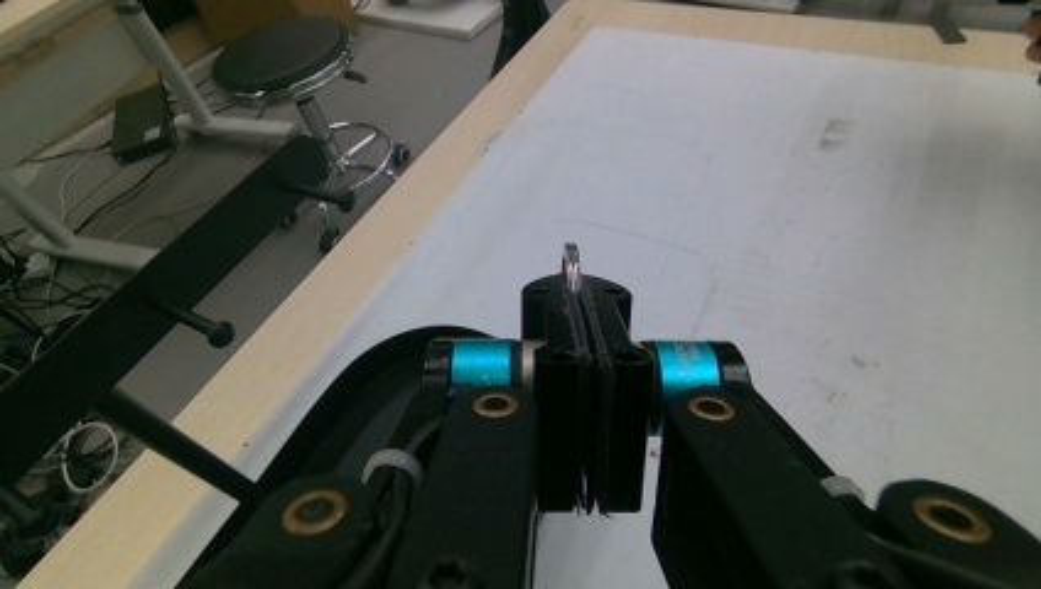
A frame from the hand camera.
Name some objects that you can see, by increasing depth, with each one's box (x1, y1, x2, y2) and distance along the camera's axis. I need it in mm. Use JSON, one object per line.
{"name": "black round stool", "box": [211, 17, 410, 253], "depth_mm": 1132}
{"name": "black power adapter box", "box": [110, 83, 177, 164], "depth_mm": 1860}

